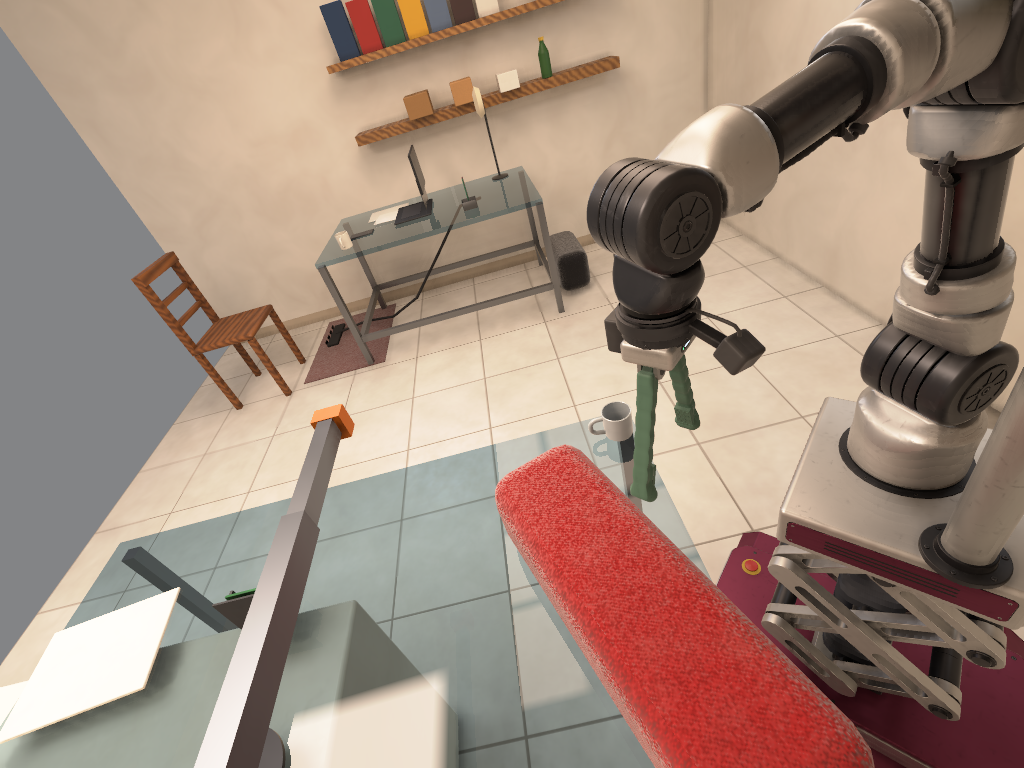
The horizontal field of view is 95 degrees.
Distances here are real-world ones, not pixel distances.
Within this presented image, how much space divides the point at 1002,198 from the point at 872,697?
3.539 feet

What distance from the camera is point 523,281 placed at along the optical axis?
369.6cm

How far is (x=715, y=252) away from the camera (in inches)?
130.02

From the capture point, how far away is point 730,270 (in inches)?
120.69

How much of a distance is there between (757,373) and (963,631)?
66.52 inches

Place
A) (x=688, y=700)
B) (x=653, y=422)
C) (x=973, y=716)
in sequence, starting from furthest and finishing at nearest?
(x=973, y=716)
(x=688, y=700)
(x=653, y=422)

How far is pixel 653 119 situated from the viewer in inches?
135.02

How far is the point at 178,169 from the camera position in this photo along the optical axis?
3.275 m

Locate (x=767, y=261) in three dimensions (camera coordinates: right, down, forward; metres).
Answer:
(1.661, -0.796, 3.040)

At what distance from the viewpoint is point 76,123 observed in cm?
305.7

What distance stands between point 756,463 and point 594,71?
266.2cm

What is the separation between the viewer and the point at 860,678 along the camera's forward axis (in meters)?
0.992

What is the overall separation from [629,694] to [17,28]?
450.5cm

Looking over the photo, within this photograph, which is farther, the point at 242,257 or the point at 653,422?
the point at 242,257

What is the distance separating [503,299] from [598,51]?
180.0 cm

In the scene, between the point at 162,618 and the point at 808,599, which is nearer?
the point at 808,599

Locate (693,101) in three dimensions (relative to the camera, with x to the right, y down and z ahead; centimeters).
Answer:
(131.5, -204.7, 339.0)

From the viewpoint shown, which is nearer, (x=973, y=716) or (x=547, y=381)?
(x=973, y=716)

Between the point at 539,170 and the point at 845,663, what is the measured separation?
11.190 ft

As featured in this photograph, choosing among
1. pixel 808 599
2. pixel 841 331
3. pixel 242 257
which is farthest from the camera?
pixel 242 257

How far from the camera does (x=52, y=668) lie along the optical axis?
3.246 feet

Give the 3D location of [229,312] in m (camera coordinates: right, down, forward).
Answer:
(-2.371, -0.600, 3.927)

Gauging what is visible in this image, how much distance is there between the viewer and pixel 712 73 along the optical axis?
323.7 centimetres
